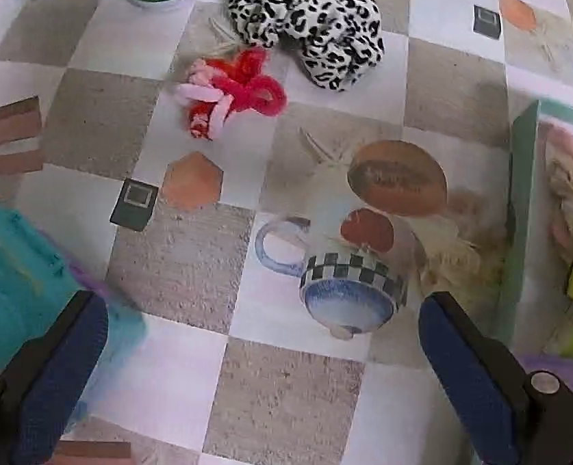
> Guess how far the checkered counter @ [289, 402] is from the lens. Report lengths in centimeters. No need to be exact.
Approximately 19cm
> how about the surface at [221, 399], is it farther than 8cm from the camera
Yes
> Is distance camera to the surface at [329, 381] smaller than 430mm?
Yes
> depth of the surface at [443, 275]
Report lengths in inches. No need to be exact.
Approximately 8in
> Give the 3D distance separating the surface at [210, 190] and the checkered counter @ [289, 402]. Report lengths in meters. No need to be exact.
Approximately 0.11m
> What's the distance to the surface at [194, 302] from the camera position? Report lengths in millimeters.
Approximately 197mm
